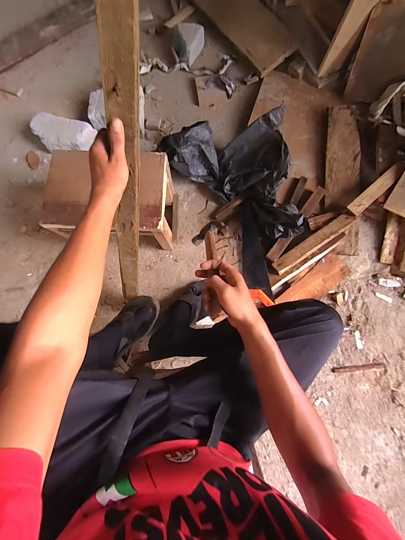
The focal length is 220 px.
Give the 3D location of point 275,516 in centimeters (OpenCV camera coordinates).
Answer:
(7.7, 26.1, 23.7)

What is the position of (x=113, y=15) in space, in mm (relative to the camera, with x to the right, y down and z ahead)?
(-107, -304, 268)

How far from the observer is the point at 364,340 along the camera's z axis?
76.7cm

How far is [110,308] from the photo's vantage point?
2.480 feet

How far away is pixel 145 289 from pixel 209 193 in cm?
41.6

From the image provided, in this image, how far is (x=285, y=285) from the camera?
75.5 centimetres

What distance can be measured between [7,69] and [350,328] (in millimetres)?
1669

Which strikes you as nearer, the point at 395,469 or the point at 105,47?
the point at 105,47

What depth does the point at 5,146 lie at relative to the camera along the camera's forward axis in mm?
874

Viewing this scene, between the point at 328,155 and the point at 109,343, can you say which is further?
the point at 328,155

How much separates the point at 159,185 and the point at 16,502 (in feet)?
1.948

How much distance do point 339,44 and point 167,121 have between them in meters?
0.669

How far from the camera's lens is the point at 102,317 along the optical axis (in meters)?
0.751

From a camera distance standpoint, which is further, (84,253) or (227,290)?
(227,290)

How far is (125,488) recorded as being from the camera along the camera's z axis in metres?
0.291

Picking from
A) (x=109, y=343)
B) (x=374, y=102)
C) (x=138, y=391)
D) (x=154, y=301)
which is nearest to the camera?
(x=138, y=391)

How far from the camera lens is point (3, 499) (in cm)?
15.0

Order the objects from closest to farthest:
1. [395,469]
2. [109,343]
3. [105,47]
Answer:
[105,47]
[109,343]
[395,469]

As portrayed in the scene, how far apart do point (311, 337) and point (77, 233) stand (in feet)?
1.548

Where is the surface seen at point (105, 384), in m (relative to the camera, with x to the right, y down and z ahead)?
(-0.150, 0.177, 0.348)

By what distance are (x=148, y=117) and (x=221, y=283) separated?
84.0 centimetres

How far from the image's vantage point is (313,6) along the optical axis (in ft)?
2.914

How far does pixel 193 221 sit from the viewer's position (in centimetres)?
81.6
